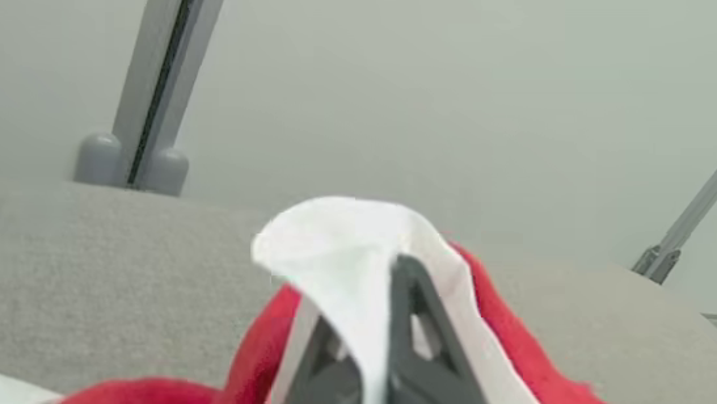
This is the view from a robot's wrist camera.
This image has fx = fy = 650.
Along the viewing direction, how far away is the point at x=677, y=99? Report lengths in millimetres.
1006 mm
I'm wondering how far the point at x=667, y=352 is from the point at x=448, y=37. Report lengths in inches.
17.3 in
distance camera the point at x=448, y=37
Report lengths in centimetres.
77.6 cm
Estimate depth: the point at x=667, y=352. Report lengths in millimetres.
509 mm
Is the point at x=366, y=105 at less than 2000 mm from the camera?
yes
